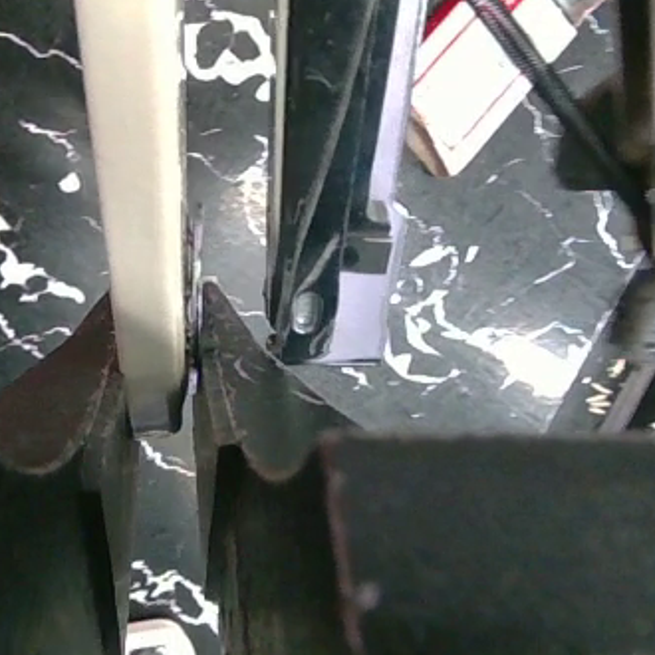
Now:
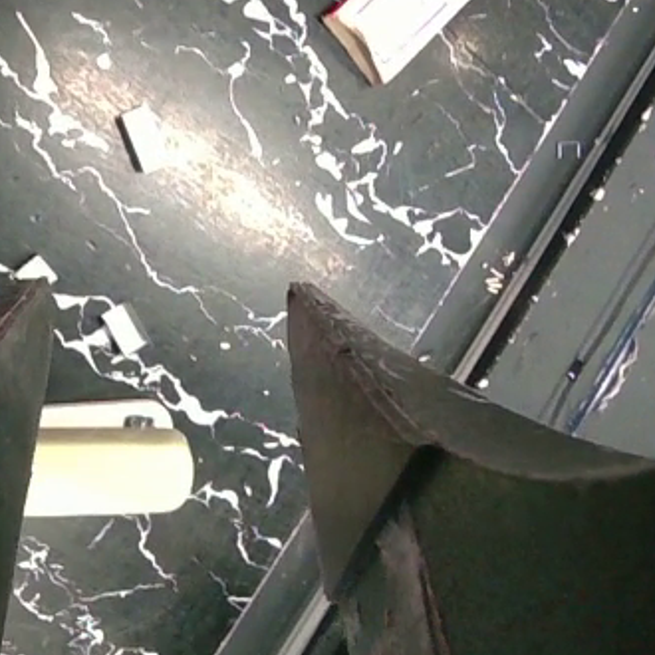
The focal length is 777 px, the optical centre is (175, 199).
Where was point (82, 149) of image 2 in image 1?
[48, 304]
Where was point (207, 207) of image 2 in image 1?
hidden
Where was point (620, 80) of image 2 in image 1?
out of view
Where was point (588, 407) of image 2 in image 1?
out of view
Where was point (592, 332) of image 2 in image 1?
out of view
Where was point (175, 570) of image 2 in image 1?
out of view
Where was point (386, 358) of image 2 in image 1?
on the gripper
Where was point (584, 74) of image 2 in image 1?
out of view
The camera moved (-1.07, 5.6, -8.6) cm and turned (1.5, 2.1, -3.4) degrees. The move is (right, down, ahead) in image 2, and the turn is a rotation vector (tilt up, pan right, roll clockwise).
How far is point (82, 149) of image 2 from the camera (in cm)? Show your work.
Match in image 1: (48, 304)
Lens distortion: small
Without the rotation = (48, 304) rotated by (-1.5, -2.1, 3.4) degrees = (11, 317)
Shift in y = 317 - 149 = 168 px
Pixels from centre = 317 - 199 = 118 px
Depth = (focal length * move down - pixels from centre * move ahead) / shift = (777 * 5.6 - 118 * (-8.6)) / 168 = (4351.2 - (-1014.8)) / 168 = 5366 / 168 = 31.9 cm
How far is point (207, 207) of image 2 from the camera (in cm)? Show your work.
Match in image 1: hidden, so can't triangulate
Estimated depth ≈ 33.5 cm
